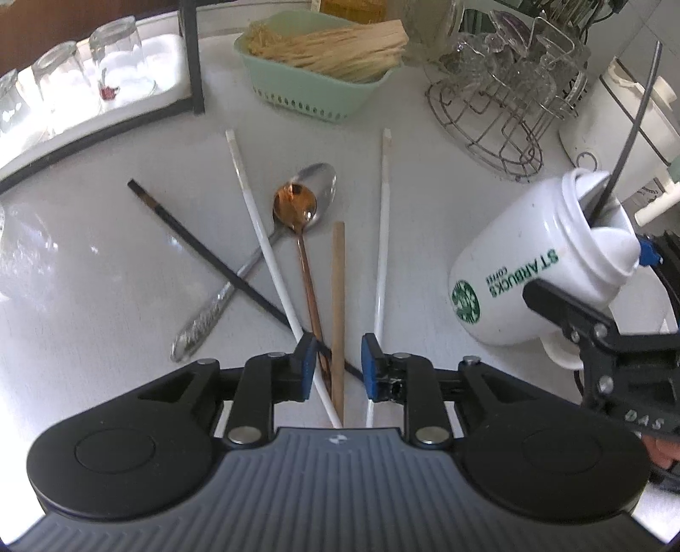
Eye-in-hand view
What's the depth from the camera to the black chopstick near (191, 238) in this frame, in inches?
7.9
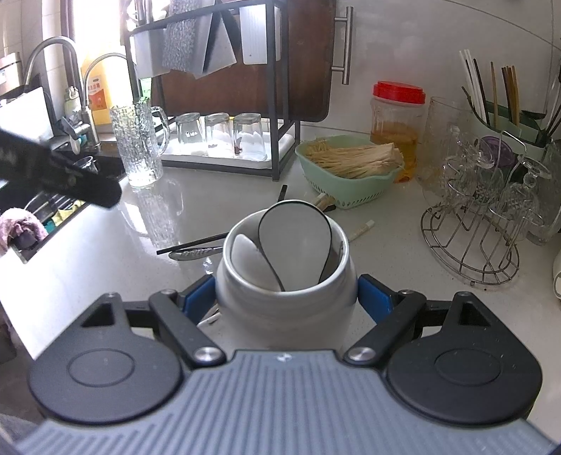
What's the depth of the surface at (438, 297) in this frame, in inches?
9.6
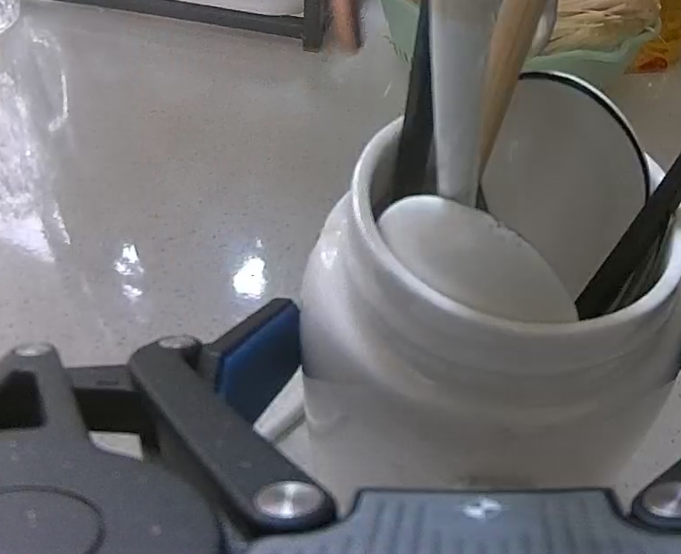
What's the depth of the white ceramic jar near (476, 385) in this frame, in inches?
3.8
